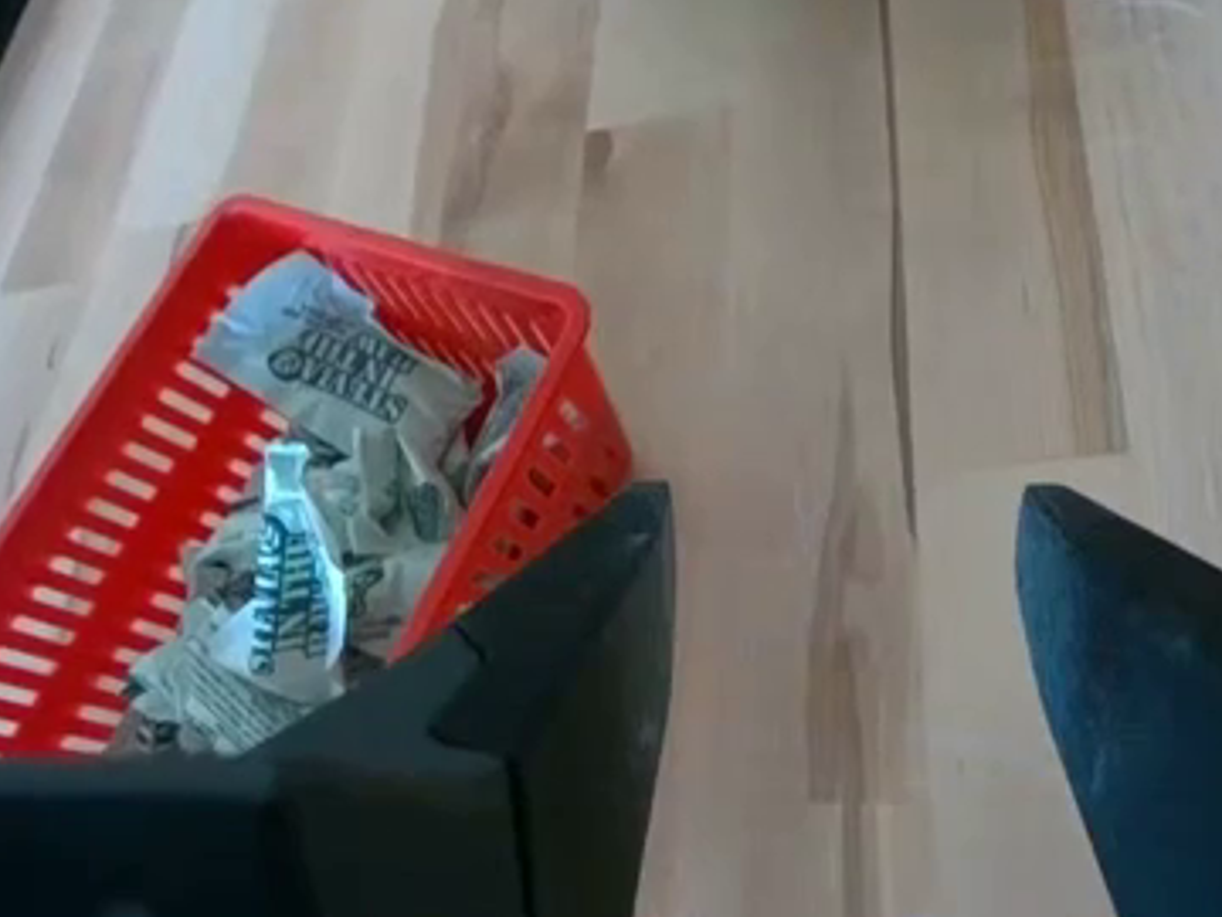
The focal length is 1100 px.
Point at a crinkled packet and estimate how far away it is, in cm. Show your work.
Pixel: (300, 344)
Edges: (237, 292), (441, 451)
Apparent size = √((441 - 237)² + (451 - 292)²) = 259 px
Actual size ≈ 5.8 cm
Distance from the camera = focal length × actual size / apparent size = 1100 × 5.8 / 259 = 24.6 cm
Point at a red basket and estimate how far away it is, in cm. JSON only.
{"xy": [66, 606], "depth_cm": 24.1}
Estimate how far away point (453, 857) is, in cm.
4.9
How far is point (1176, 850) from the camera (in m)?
0.07
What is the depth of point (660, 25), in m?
0.32
